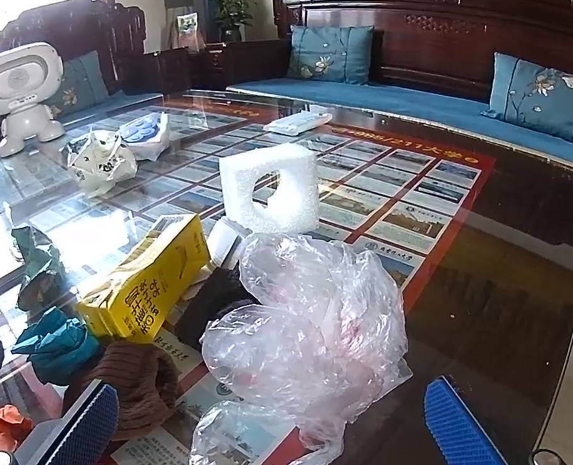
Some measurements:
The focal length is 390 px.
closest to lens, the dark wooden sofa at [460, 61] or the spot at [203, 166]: spot at [203, 166]
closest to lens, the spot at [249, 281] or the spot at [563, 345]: spot at [249, 281]
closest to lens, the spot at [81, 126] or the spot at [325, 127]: spot at [325, 127]
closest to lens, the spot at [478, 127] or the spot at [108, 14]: spot at [478, 127]
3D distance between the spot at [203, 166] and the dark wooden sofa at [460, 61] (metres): 1.446
